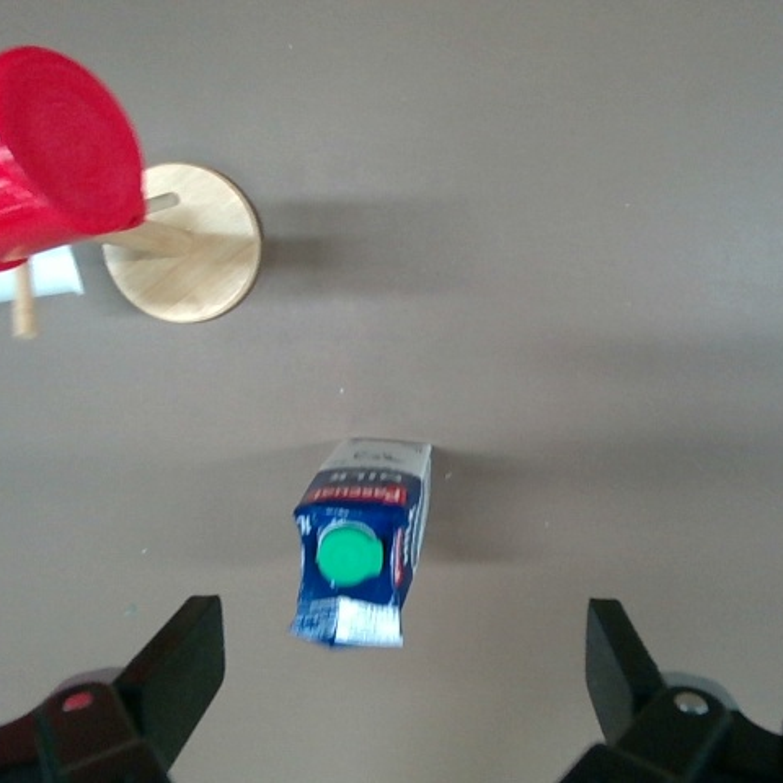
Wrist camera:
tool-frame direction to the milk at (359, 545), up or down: down
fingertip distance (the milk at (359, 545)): 18.5 cm
